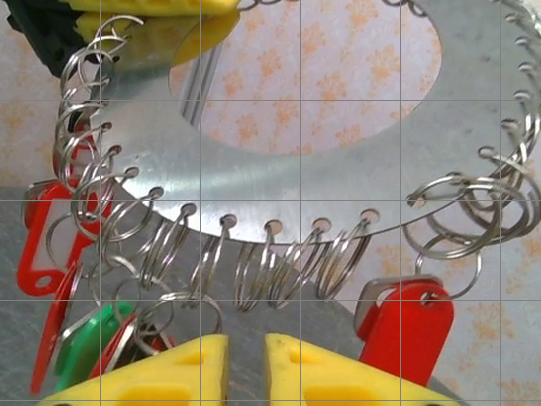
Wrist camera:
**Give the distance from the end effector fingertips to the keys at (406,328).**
Approximately 48 mm

